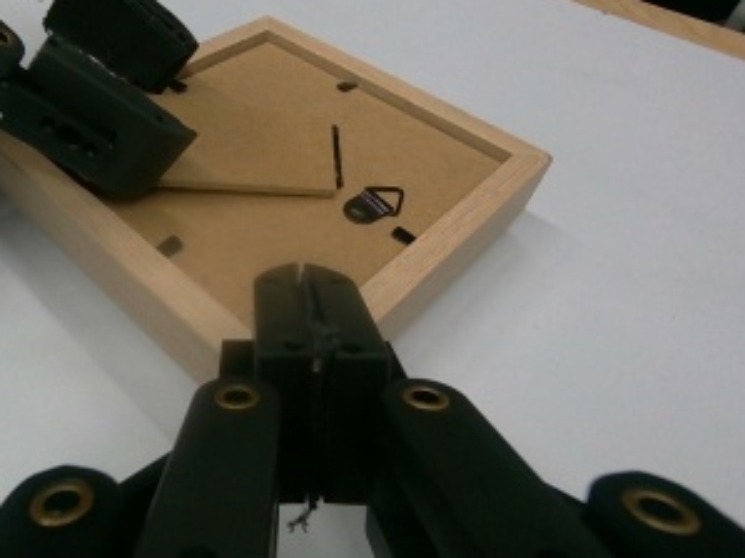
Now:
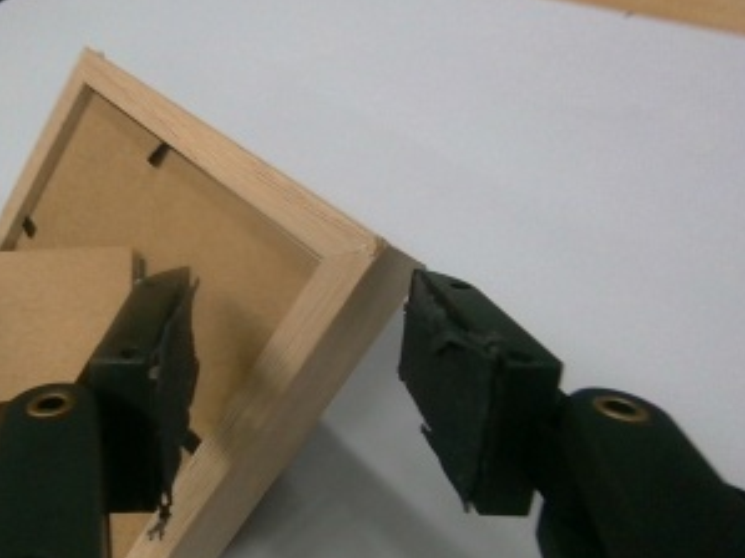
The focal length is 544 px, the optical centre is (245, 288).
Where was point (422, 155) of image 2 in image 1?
[443, 82]
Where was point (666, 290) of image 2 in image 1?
[664, 207]
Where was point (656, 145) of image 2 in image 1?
[641, 106]
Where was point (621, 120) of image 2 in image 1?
[611, 85]
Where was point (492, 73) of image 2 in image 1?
[498, 34]
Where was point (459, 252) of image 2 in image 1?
hidden
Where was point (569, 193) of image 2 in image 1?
[575, 128]
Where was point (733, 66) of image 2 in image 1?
[692, 63]
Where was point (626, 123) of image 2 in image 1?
[616, 87]
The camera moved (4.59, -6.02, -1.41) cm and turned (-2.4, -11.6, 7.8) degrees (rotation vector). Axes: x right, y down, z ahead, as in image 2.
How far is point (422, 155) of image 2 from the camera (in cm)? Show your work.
In image 1: (443, 82)
Lens distortion: small
With the camera's turn undone = (443, 82) rotated by (2.4, 11.6, -7.8) degrees = (548, -2)
Shift in y = -2 − 155 = -157 px
Pixels from centre = -2 − 288 = -290 px
Depth = (focal length × move down − pixels from centre × move ahead) ÷ shift = (544 × (-6.02) − (-290) × (-1.41)) ÷ (-157) = (-3274.88 − 408.9) ÷ (-157) = -3683.78 ÷ (-157) = 23.5 cm
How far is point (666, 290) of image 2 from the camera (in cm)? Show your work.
In image 1: (664, 207)
Lens distortion: small
With the camera's turn undone = (664, 207) rotated by (2.4, 11.6, -7.8) degrees = (860, 86)
Shift in y = 86 − 290 = -204 px
Pixels from centre = 86 − 288 = -202 px
Depth = (focal length × move down − pixels from centre × move ahead) ÷ shift = (544 × (-6.02) − (-202) × (-1.41)) ÷ (-204) = (-3274.88 − 284.82) ÷ (-204) = -3559.7 ÷ (-204) = 17.4 cm
